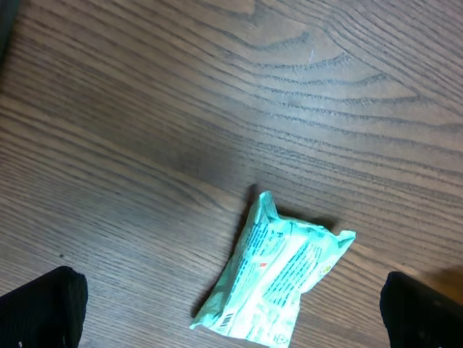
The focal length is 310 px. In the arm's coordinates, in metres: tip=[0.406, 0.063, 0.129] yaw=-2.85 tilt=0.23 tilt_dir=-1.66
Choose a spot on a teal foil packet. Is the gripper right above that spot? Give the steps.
Teal foil packet: pixel (288, 251)
Going straight down, the gripper lands at: (213, 176)
Error right in the picture ≈ 0.050 m
Error up in the picture ≈ -0.046 m
Picture right, in the arm's axes = (cos(yaw), sin(yaw)) = (cos(-2.85), sin(-2.85)) = (-0.958, -0.287)
Picture up, in the arm's axes = (-sin(yaw), cos(yaw)) = (0.287, -0.958)
Move = error right × picture right + error up × picture up = 0.050 × (-0.958, -0.287) + (-0.046) × (0.287, -0.958) = (-0.061, 0.030) m
New position = tip + move = (0.406, 0.063) + (-0.061, 0.030) = (0.345, 0.093) m
Distance to move = √((-0.061)² + 0.030²) = 0.068 m
Lined up (within 0.02 m)? 0.068 ≥ 0.02, so no
